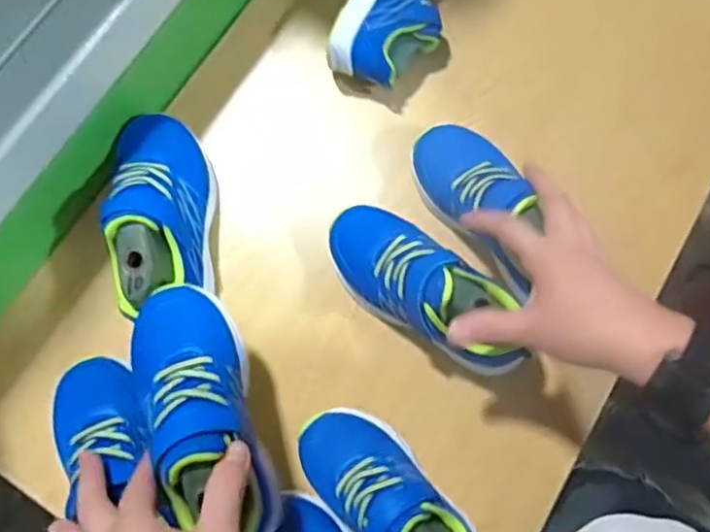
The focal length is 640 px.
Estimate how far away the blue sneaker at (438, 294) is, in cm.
51.2
